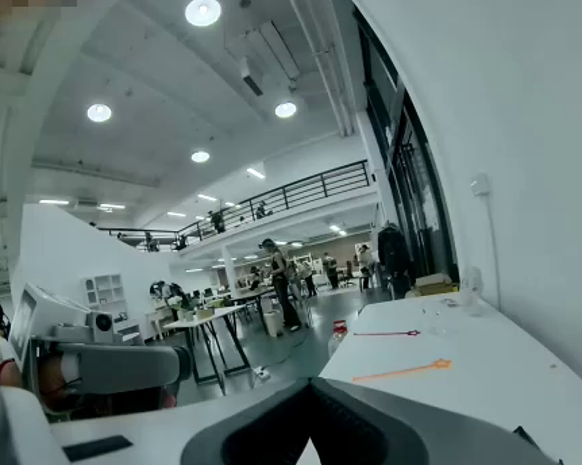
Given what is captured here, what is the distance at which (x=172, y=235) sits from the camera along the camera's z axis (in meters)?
5.808

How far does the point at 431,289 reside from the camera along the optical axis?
41.98 inches

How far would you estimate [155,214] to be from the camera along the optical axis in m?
6.000

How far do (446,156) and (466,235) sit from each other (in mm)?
442

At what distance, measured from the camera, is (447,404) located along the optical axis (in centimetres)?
21.5

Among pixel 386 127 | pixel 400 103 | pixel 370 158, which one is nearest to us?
pixel 400 103

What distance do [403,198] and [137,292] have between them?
20.315 feet

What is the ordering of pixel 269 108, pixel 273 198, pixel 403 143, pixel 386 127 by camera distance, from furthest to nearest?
pixel 273 198, pixel 269 108, pixel 386 127, pixel 403 143

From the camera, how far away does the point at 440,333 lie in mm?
499

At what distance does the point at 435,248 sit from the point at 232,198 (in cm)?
544.6

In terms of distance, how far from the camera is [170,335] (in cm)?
411.0

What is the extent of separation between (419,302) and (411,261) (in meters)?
2.998

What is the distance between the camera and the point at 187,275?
5.409 metres

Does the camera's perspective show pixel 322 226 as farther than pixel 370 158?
Yes

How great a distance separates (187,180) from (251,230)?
8.189ft

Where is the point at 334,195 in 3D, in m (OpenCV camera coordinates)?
(1.109, -0.987, 5.314)

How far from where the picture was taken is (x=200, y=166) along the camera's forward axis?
579.0cm

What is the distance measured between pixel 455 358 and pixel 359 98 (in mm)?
5339

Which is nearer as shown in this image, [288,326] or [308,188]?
[288,326]

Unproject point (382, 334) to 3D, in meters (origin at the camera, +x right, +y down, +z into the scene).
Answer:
(0.332, 0.360, 0.626)

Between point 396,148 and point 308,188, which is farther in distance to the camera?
point 308,188

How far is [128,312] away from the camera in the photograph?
3.900 m

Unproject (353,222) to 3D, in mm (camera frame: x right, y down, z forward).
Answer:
(1725, -316, 5605)
